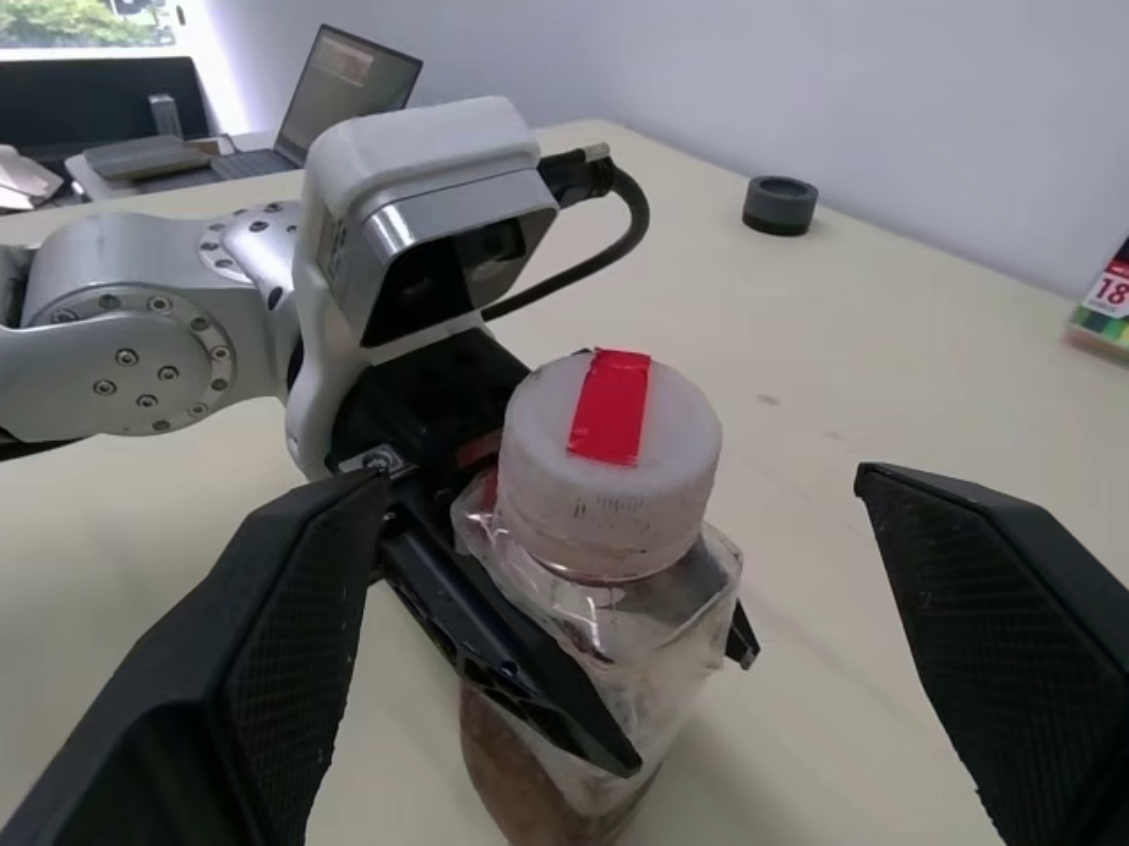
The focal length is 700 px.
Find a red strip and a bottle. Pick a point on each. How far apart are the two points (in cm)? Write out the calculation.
Red strip: pixel (605, 432), depth: about 12.3 cm
Bottle: pixel (586, 529), depth: about 12.1 cm
Difference in the image plane: about 1.7 cm
Depth difference = 12.3 - 12.1 = 0.2 cm
Total distance = sqrt(difference in the image plane^2 + depth difference^2) = sqrt(1.7^2 + 0.2^2) = 1.7 cm
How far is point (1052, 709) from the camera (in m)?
0.06
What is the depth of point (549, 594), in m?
0.13
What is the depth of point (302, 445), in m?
0.19
